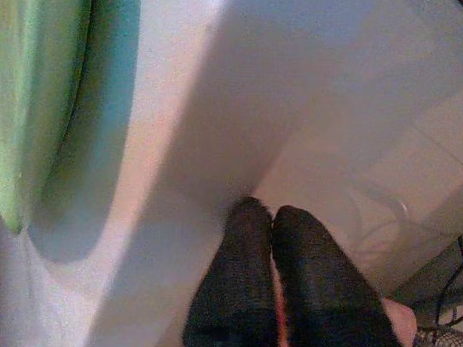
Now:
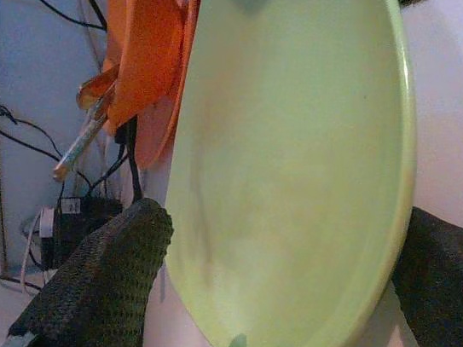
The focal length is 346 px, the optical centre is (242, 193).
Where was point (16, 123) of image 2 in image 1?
out of view
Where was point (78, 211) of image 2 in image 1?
out of view
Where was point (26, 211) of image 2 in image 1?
out of view
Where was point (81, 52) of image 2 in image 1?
out of view
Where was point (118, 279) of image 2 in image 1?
on the gripper
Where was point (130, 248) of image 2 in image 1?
on the gripper
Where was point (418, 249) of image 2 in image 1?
on the gripper
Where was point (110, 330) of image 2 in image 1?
on the gripper
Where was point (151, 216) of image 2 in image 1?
on the gripper
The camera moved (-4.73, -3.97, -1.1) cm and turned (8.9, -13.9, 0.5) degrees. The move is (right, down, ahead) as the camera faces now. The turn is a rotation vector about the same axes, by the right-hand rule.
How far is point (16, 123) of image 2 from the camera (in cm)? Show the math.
Same point in image 1: out of view, so can't triangulate
Estimated depth ~ 51.2 cm
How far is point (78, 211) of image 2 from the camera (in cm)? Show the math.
Same point in image 1: out of view, so can't triangulate
Estimated depth ~ 57.7 cm
